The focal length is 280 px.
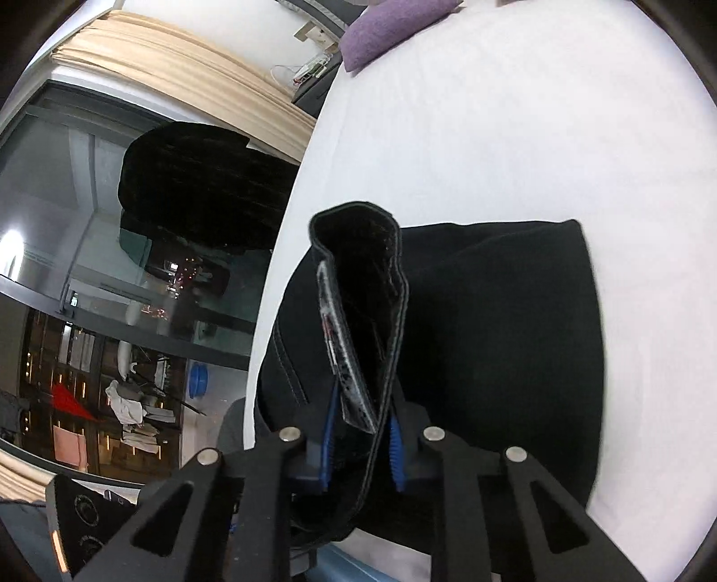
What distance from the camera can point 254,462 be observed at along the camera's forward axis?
0.062m

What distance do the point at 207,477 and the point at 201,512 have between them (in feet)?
0.041

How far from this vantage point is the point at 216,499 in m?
0.051

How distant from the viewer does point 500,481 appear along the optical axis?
0.191ft

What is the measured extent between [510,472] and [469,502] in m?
0.017

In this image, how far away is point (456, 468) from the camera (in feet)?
0.198

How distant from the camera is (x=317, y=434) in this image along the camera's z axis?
0.078 metres

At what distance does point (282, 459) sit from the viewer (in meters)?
0.065

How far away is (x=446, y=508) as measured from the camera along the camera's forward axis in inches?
1.88

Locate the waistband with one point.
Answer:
(372, 322)

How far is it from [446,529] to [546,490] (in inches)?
1.22

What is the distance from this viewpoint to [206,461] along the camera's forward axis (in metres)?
0.060

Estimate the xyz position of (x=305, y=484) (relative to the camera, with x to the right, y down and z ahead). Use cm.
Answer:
(-1.5, 4.7, 6.3)

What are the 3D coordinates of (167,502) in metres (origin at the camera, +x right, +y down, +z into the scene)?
(-0.049, 0.049, 0.044)
